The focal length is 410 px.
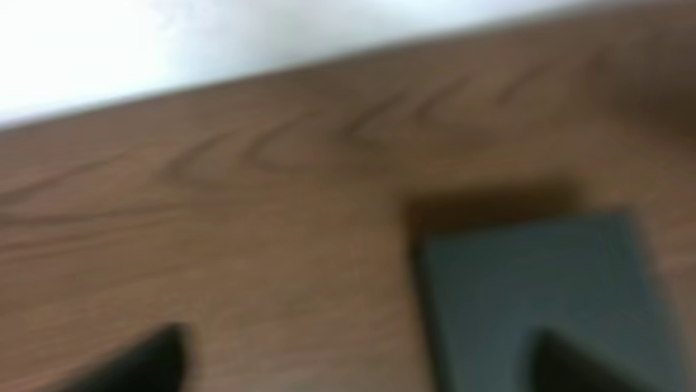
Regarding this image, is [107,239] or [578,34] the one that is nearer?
[107,239]

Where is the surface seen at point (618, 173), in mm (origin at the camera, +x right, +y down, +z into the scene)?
(320, -27, 478)

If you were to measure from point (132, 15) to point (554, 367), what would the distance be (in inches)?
18.37

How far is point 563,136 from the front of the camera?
491mm

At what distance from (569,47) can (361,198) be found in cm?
34.7

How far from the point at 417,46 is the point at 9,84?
18.39 inches

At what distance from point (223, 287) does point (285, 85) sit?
0.809 feet

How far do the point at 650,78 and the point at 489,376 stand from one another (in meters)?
0.449

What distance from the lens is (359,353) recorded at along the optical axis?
409 mm

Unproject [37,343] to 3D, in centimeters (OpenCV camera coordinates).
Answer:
(-30.5, 14.4, 40.5)

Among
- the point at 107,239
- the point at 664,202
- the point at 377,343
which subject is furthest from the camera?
the point at 664,202

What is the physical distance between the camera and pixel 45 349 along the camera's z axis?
1.323 feet

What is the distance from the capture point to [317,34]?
0.490 m

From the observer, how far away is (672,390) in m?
0.330

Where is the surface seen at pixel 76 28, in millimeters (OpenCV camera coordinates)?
(-266, -164, 407)

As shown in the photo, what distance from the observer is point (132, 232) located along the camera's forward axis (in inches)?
17.38

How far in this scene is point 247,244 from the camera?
0.441m

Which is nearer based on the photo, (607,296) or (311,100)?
(607,296)

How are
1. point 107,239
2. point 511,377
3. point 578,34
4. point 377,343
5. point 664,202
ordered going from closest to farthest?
point 511,377 < point 377,343 < point 107,239 < point 664,202 < point 578,34

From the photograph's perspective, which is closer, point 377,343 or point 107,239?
point 377,343

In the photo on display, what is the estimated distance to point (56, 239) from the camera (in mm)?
438

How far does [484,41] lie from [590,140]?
0.181 metres

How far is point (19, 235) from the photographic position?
43.8cm
